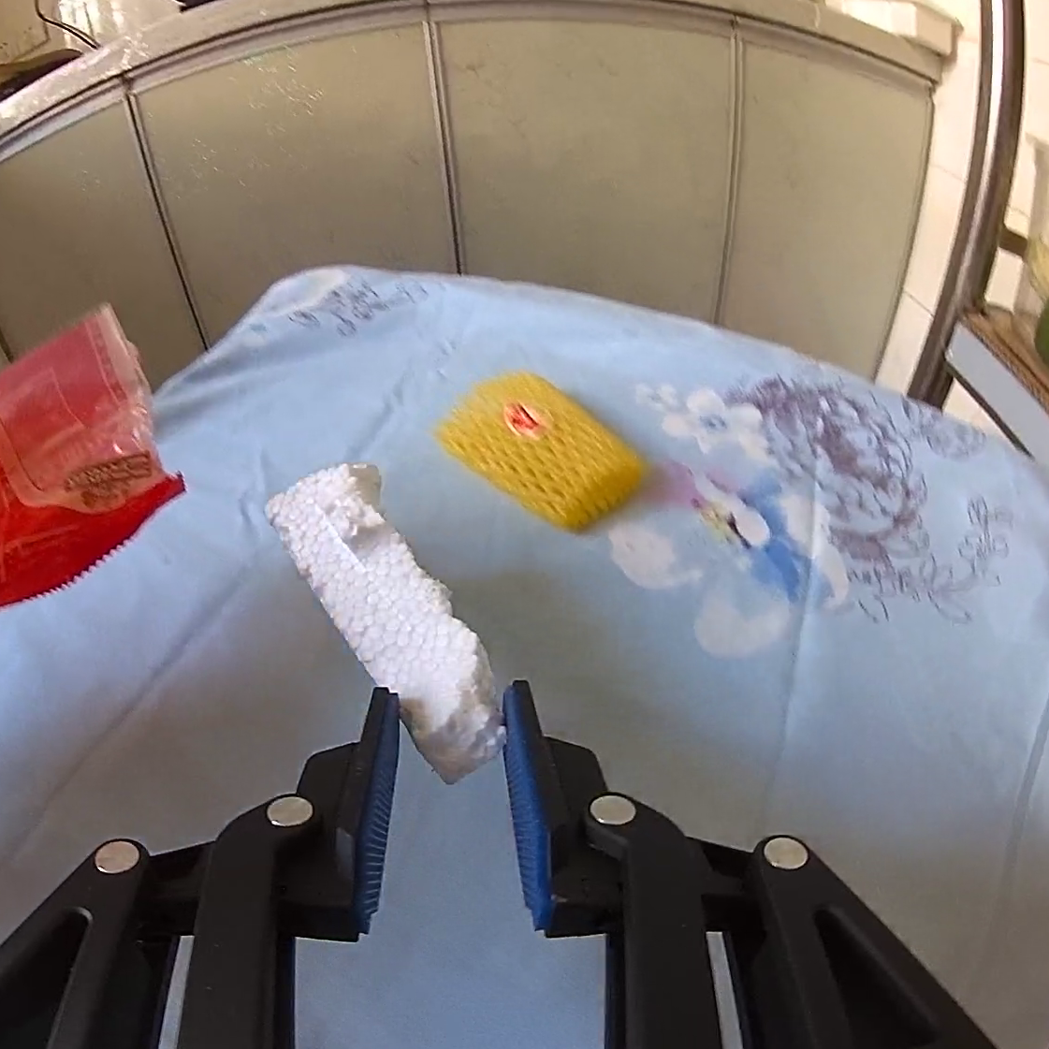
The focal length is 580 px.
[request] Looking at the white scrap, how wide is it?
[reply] 27 mm.
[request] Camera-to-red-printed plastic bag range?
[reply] 147 mm.
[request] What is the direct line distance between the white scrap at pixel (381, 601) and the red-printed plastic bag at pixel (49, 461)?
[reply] 115 mm.
